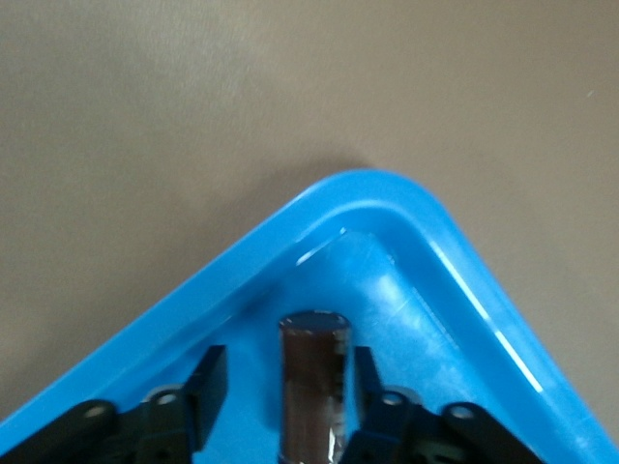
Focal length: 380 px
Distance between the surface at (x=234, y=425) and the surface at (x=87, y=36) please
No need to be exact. About 18 cm.
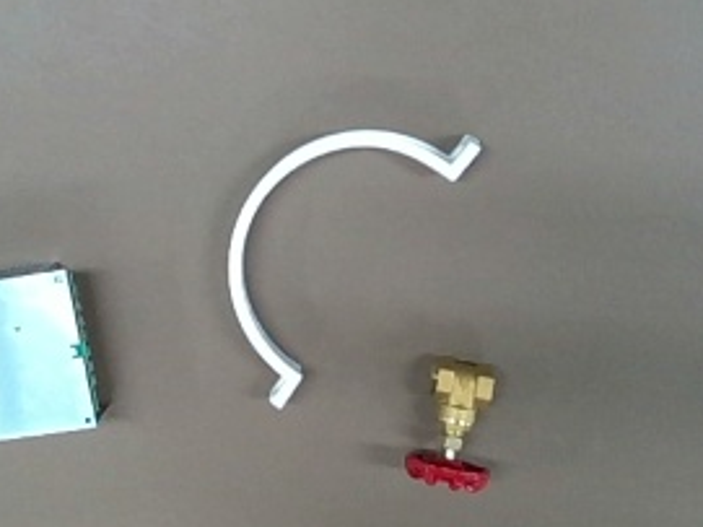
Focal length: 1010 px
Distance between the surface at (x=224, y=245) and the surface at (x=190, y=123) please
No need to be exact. About 8 cm.
